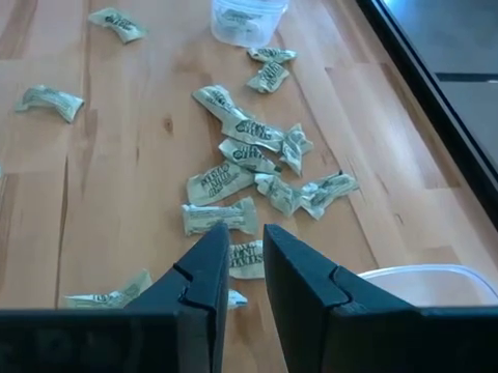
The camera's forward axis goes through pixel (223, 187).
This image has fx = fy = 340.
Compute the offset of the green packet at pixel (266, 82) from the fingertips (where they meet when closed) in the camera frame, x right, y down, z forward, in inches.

1.4, -4.7, 8.9

